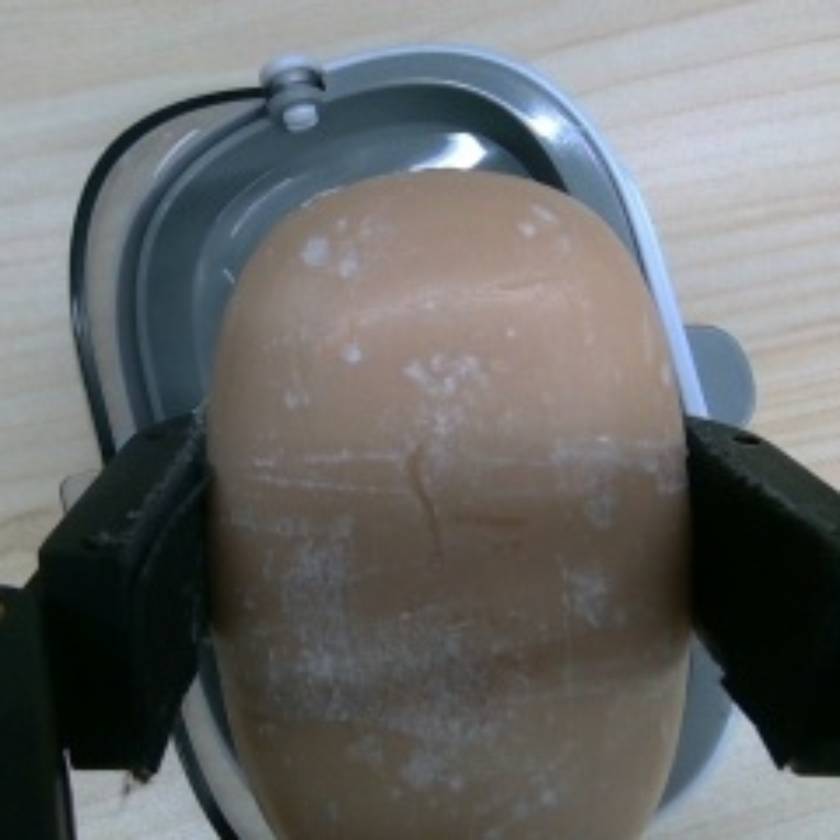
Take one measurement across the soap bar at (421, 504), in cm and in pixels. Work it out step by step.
Physical size ~ 5.3 cm
Edges: (212, 507), (684, 502)
Apparent size = sqrt((684 - 212)**2 + (507 - 502)**2) = 472 px
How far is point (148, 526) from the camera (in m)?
0.072
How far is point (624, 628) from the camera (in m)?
0.081
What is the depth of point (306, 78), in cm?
12.3
